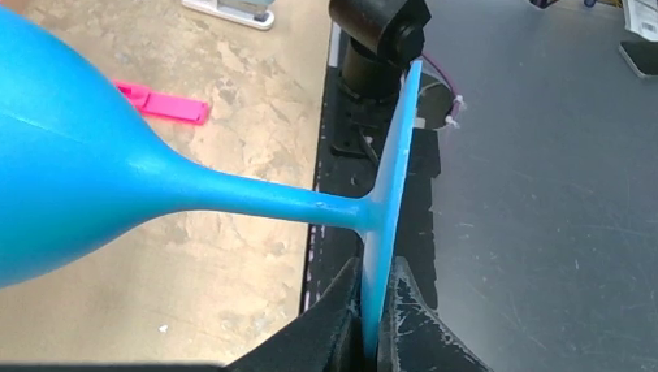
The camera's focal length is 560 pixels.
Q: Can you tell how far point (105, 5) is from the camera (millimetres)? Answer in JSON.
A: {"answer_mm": 637}
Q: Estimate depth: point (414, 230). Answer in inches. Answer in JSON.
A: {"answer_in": 20.1}
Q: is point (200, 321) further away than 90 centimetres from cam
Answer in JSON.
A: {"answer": false}
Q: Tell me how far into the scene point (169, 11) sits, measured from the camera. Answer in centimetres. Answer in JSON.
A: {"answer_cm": 65.0}
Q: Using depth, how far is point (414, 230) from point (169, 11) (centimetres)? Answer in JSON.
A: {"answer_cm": 37.5}
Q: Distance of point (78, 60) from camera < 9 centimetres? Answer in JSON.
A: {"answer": false}
